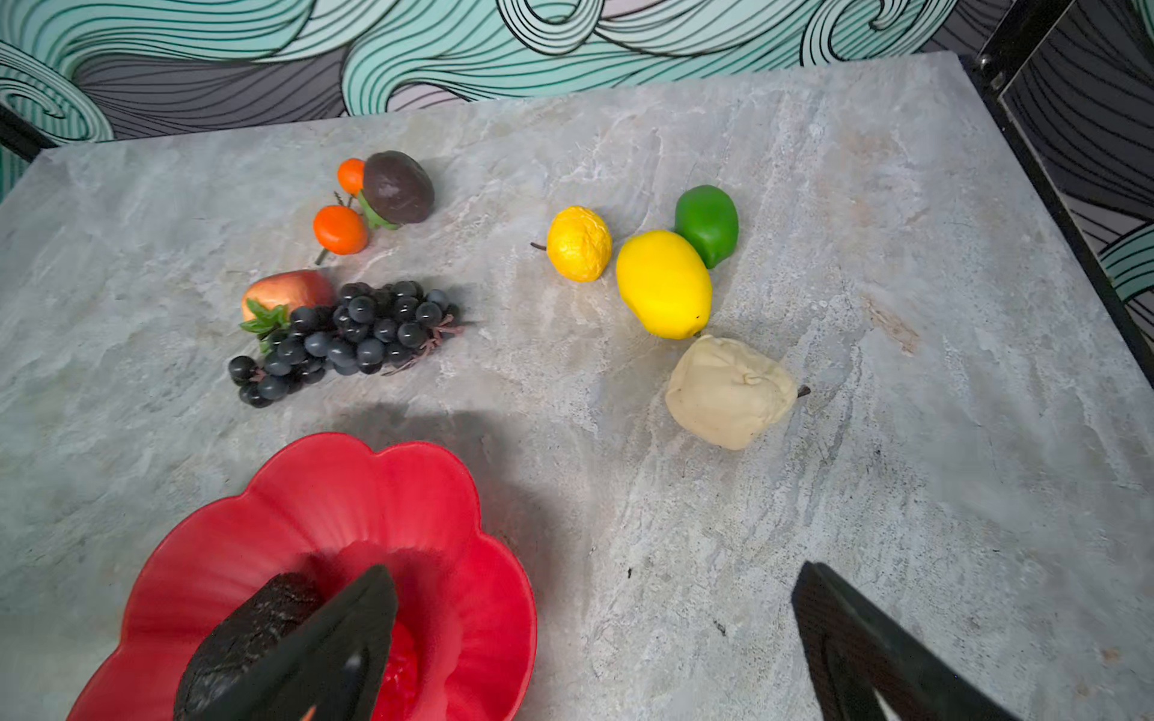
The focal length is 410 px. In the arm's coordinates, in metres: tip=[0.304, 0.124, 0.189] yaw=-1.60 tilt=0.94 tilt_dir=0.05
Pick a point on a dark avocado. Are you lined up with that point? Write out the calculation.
Dark avocado: pixel (398, 186)
Where the gripper would land if lowered straight down: (619, 578)
Offset right in the picture ≈ -0.185 m
Offset up in the picture ≈ 0.292 m
Picture right, in the arm's axes = (cos(yaw), sin(yaw)) = (cos(-1.60), sin(-1.60)) = (-0.029, -1.000)
Picture up, in the arm's axes = (-sin(yaw), cos(yaw)) = (1.000, -0.029)
Move = offset right · picture right + offset up · picture up = -0.185 · (-0.029, -1.000) + 0.292 · (1.000, -0.029) = (0.297, 0.177) m
Goal = tip + move = (0.304, 0.124) + (0.297, 0.177) = (0.601, 0.301) m
Distance to move = √(0.297² + 0.177²) = 0.346 m
Lined up (within 0.02 m)? 0.346 ≥ 0.02, so no
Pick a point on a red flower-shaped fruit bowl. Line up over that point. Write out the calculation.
Red flower-shaped fruit bowl: pixel (338, 509)
Where the gripper would land if lowered straight down: (619, 578)
Offset right in the picture ≈ -0.190 m
Offset up in the picture ≈ 0.040 m
Picture right, in the arm's axes = (cos(yaw), sin(yaw)) = (cos(-1.60), sin(-1.60)) = (-0.029, -1.000)
Picture up, in the arm's axes = (-sin(yaw), cos(yaw)) = (1.000, -0.029)
Move = offset right · picture right + offset up · picture up = -0.190 · (-0.029, -1.000) + 0.040 · (1.000, -0.029) = (0.046, 0.189) m
Goal = tip + move = (0.304, 0.124) + (0.046, 0.189) = (0.350, 0.313) m
Distance to move = √(0.046² + 0.189²) = 0.195 m
Already lined up (within 0.02 m)? 0.195 ≥ 0.02, so no
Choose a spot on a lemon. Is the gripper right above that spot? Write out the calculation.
Lemon: pixel (663, 276)
Where the gripper would land if lowered straight down: (619, 578)
Offset right in the picture ≈ 0.039 m
Offset up in the picture ≈ 0.176 m
Picture right, in the arm's axes = (cos(yaw), sin(yaw)) = (cos(-1.60), sin(-1.60)) = (-0.029, -1.000)
Picture up, in the arm's axes = (-sin(yaw), cos(yaw)) = (1.000, -0.029)
Move = offset right · picture right + offset up · picture up = 0.039 · (-0.029, -1.000) + 0.176 · (1.000, -0.029) = (0.175, -0.044) m
Goal = tip + move = (0.304, 0.124) + (0.175, -0.044) = (0.479, 0.080) m
Distance to move = √(0.175² + (-0.044)²) = 0.180 m
Lined up (within 0.02 m)? 0.180 ≥ 0.02, so no
